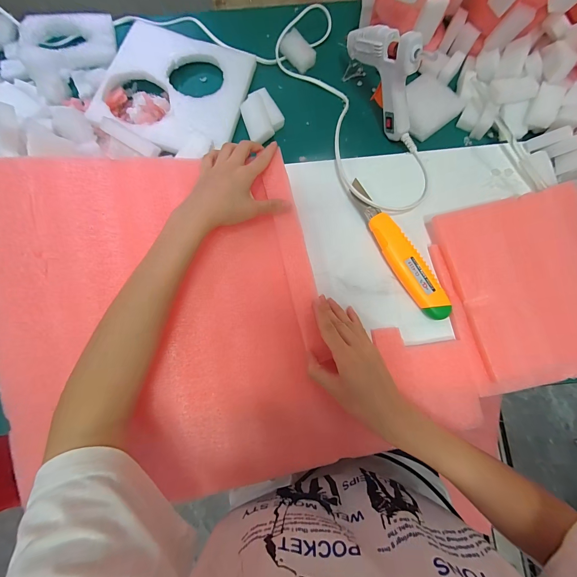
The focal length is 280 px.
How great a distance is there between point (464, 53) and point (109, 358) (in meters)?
0.573

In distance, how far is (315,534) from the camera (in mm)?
233

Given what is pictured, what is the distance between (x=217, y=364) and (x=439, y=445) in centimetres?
23.4

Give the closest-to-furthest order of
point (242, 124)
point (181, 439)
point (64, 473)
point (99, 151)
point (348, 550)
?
1. point (64, 473)
2. point (348, 550)
3. point (181, 439)
4. point (99, 151)
5. point (242, 124)

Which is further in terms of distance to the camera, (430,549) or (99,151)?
(99,151)

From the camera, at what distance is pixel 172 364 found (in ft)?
0.969

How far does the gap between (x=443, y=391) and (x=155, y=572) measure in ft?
0.962

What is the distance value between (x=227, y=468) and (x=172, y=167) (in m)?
0.340

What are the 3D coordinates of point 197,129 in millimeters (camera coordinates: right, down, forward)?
(-118, -206, 362)

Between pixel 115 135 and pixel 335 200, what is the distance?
0.277 meters

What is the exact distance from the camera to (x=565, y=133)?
1.124 feet

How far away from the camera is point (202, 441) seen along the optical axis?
28.9 cm

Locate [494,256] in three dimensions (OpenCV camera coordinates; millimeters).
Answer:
(234, -36, 315)

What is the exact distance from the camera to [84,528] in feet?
0.555

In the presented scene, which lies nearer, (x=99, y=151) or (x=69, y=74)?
(x=99, y=151)

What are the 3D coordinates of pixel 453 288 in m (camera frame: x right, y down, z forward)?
(0.192, 0.000, 0.323)

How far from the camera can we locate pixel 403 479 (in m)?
0.379

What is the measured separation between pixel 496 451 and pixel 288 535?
1.088m

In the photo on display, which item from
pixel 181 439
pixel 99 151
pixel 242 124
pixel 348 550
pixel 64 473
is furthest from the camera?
pixel 242 124

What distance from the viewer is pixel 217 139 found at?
36.1cm

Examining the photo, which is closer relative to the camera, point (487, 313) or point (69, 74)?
point (487, 313)

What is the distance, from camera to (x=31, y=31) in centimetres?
38.5

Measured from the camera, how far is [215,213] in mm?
282
